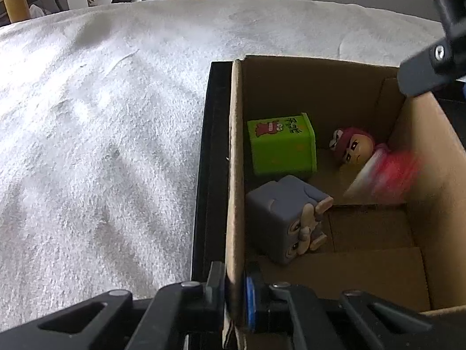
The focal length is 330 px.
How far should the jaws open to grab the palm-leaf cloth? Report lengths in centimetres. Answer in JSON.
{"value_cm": null}
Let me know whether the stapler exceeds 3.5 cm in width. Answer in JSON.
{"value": null}
Work out how far the grey cube toy is from the camera's viewpoint. Report lengths in centimetres. Answer in JSON.
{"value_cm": 18.9}
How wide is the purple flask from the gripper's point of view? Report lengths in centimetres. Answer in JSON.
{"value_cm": null}
